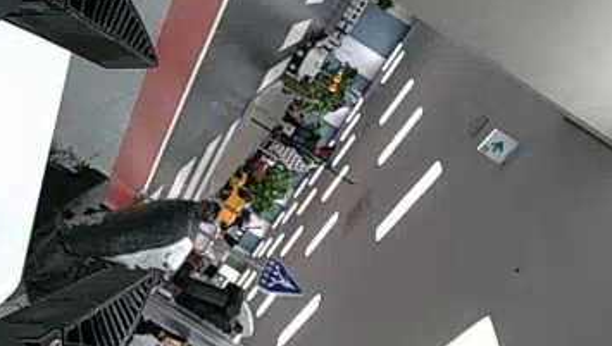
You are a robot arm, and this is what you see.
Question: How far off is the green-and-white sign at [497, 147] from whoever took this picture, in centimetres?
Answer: 309.8cm

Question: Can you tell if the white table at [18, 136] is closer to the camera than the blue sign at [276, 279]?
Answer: Yep

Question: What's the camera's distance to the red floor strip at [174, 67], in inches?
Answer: 115.6in

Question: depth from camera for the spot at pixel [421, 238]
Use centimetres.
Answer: 372.9cm

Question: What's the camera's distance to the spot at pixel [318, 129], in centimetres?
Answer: 829.4cm

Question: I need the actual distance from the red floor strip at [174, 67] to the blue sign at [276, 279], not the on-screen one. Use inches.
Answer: 89.1in

